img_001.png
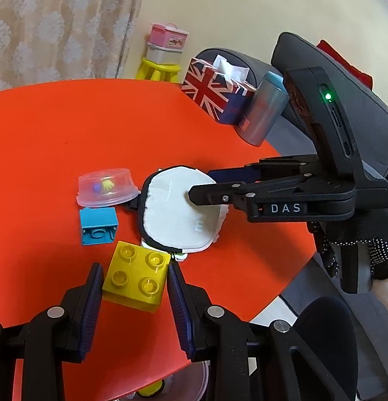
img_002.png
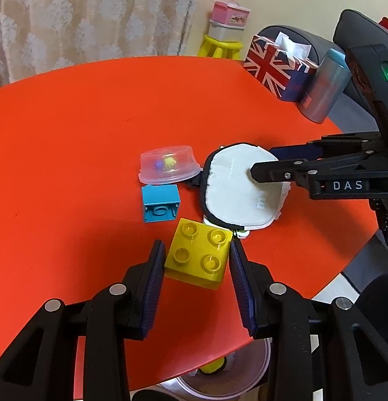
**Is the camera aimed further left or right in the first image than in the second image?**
right

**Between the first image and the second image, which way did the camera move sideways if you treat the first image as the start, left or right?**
left

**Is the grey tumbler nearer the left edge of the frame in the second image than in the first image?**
no

